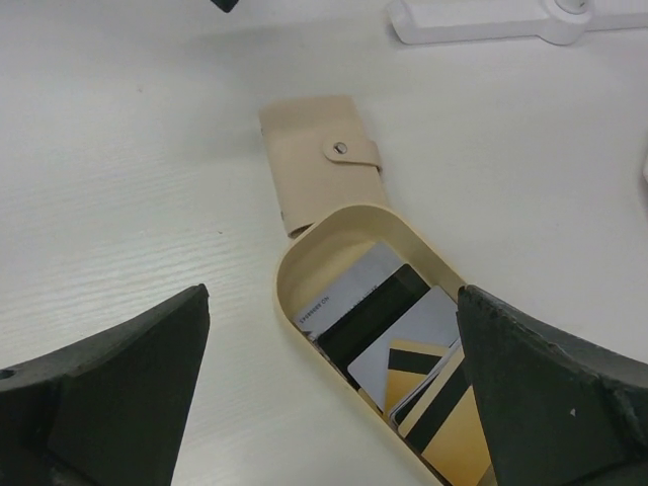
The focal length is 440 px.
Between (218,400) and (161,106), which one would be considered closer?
(218,400)

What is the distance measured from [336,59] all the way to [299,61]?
33mm

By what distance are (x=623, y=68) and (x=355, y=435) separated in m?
0.431

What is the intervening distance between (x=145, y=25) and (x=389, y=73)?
0.679ft

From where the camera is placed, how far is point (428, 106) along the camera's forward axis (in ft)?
1.220

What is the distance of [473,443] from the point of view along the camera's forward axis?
24.6 centimetres

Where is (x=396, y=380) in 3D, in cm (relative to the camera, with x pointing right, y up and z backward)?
(4.4, -8.4, -26.6)

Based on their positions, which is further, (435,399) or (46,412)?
(435,399)

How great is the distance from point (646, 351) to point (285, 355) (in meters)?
0.267

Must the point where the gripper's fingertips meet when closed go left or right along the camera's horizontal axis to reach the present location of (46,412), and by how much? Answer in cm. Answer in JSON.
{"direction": "left", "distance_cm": 4.5}

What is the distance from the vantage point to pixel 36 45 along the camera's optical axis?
1.121 feet

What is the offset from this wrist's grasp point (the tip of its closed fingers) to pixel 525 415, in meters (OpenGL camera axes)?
(0.042, -0.021, 0.055)

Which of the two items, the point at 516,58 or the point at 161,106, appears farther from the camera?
the point at 516,58

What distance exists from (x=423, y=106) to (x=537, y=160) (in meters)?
0.107

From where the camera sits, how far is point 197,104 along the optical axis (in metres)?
0.341

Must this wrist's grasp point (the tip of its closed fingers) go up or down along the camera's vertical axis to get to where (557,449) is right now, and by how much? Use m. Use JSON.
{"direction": "down", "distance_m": 0.022}

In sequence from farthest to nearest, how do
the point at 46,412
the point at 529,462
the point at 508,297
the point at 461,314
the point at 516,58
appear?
the point at 516,58
the point at 508,297
the point at 461,314
the point at 529,462
the point at 46,412

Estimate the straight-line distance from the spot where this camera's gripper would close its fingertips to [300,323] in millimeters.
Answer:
138

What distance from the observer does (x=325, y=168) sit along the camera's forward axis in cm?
31.2

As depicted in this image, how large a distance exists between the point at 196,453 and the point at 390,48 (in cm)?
35.3

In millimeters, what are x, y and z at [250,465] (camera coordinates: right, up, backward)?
(-43, -130, -256)

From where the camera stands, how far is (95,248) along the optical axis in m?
0.290

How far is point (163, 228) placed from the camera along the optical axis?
0.987 ft

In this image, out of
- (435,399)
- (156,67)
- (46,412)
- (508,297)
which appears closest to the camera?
(46,412)

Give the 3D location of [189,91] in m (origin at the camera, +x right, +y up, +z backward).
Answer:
(-0.105, 0.119, -0.345)

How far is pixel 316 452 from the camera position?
0.263m

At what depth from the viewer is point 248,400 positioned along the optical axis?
0.269 m
